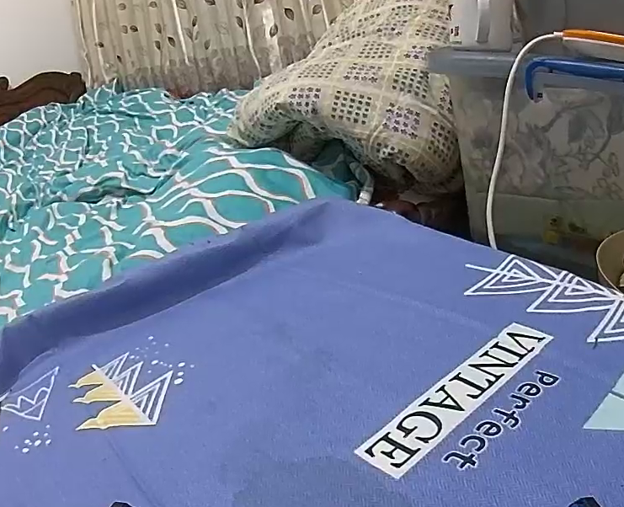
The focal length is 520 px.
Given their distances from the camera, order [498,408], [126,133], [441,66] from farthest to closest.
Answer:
[126,133] > [441,66] > [498,408]

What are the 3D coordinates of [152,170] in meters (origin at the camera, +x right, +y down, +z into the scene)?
(-0.375, -0.208, 1.181)

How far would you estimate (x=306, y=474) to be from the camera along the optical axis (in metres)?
0.286

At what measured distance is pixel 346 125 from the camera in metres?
0.777

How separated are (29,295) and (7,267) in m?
0.232

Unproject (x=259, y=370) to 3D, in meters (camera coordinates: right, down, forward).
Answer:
(-0.042, 0.092, 0.398)

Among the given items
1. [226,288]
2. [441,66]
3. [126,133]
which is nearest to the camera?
[226,288]

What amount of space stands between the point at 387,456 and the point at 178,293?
0.355 m

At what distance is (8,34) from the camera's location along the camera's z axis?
2.001m

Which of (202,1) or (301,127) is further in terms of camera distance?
(202,1)

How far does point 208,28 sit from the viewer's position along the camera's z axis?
70.43 inches

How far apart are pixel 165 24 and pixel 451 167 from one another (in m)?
1.620

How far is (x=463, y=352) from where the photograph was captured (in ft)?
1.192

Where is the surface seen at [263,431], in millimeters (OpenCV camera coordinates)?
(-34, 118, 330)

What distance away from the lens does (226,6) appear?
5.544 ft

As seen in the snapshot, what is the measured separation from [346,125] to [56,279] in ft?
1.667

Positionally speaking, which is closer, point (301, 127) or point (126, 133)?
point (301, 127)

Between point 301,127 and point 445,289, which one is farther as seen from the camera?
point 301,127

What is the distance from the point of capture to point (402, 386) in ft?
1.121

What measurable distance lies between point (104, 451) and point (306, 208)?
1.293 ft

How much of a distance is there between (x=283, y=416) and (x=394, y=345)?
10.5 centimetres

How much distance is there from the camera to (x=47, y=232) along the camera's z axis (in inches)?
39.91

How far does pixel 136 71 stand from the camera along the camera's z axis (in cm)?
218.7
